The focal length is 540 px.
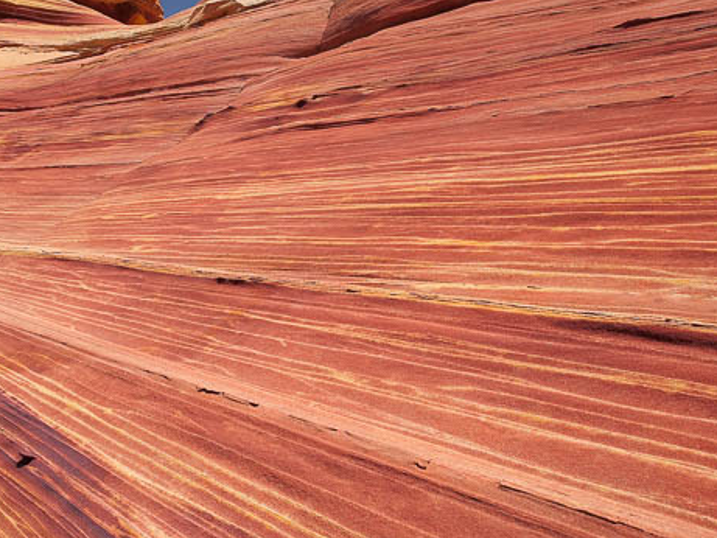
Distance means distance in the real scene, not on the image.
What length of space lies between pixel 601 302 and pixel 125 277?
8.52 feet

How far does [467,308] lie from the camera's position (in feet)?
8.45

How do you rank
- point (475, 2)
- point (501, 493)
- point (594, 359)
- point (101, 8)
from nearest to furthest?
point (501, 493) → point (594, 359) → point (475, 2) → point (101, 8)

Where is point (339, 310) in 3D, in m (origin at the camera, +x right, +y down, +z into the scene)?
(-0.14, 0.20, 2.76)

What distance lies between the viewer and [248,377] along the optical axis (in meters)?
2.50

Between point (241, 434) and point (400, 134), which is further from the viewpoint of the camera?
point (400, 134)

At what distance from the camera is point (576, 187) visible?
119 inches

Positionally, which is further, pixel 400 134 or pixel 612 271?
pixel 400 134

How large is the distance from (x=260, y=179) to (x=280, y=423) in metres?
2.23

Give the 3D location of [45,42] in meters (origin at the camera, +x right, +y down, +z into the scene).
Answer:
(-6.57, -4.81, 10.00)

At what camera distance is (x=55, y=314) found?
126 inches

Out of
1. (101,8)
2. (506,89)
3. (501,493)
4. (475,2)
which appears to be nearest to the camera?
(501,493)

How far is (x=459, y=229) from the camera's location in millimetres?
3054

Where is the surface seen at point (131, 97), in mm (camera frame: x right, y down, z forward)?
(-2587, -1952, 5644)

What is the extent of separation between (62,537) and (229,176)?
2.86 meters

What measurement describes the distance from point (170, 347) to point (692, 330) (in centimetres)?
214

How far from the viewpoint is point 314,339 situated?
265 centimetres

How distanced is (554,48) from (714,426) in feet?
8.68

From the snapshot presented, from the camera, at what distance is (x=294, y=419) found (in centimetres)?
221

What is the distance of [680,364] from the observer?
7.04 ft

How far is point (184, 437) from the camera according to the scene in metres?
2.23

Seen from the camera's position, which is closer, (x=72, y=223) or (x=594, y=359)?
(x=594, y=359)

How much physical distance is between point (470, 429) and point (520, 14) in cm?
329
